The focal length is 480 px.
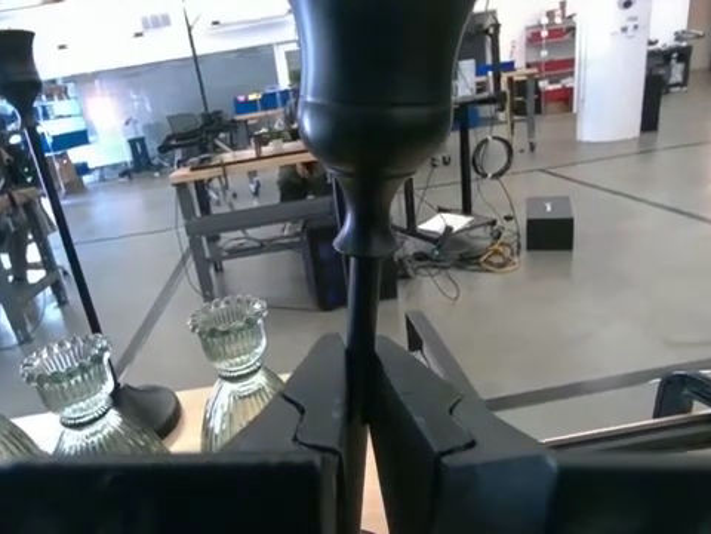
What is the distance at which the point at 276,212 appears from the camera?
277.3 cm

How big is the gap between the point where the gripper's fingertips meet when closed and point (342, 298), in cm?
261.9

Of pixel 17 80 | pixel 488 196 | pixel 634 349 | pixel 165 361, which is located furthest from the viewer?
pixel 488 196

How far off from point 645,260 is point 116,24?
492.5cm

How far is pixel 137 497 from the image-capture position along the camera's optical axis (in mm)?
35

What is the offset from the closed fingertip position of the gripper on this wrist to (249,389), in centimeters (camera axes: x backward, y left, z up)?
(-13.0, 5.4, -4.2)

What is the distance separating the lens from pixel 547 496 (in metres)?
0.04

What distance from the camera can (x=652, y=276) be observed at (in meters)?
2.65

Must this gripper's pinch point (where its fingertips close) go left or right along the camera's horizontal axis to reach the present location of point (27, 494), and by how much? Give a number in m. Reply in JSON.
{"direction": "left", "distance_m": 0.025}

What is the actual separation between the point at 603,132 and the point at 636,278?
356.3cm

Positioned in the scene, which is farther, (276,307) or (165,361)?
(276,307)

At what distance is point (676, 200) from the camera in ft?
11.98

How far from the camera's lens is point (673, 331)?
7.097 feet

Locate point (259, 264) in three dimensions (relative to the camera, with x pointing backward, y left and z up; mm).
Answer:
(-3441, 701, 17)

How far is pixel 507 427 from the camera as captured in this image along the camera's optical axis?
0.07 meters

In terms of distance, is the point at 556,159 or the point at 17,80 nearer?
the point at 17,80

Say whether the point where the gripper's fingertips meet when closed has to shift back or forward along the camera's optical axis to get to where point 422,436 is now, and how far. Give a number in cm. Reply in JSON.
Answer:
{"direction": "back", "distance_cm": 4.4}

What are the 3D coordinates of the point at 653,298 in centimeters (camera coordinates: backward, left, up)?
(-243.6, -143.0, -15.4)

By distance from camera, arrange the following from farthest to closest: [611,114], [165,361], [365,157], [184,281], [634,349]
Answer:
[611,114]
[184,281]
[165,361]
[634,349]
[365,157]

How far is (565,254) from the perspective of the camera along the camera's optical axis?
305.3 cm

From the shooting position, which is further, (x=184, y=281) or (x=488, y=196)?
(x=488, y=196)

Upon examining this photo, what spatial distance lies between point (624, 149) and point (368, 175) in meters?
5.95

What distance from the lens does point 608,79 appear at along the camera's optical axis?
5.41m

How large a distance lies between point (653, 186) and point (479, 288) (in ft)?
7.23

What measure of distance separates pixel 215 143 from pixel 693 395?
2.95 metres

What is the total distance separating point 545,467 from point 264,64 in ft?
18.21

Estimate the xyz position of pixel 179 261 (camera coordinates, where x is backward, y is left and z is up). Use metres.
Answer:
(-3.797, 1.435, 0.043)
